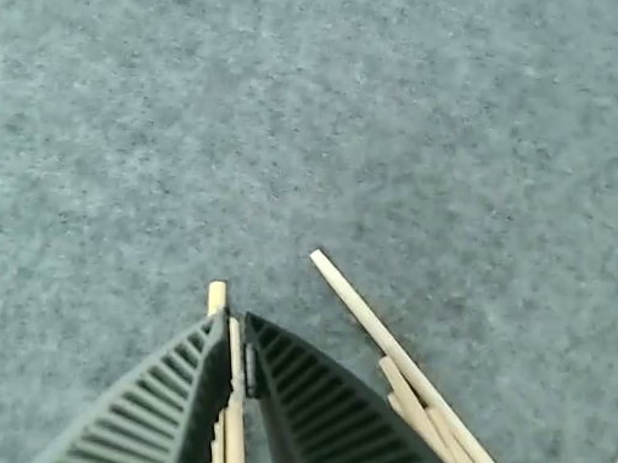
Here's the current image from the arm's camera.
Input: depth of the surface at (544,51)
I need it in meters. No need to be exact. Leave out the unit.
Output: 0.26
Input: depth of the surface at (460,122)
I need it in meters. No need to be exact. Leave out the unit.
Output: 0.23
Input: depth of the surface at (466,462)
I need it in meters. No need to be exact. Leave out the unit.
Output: 0.18
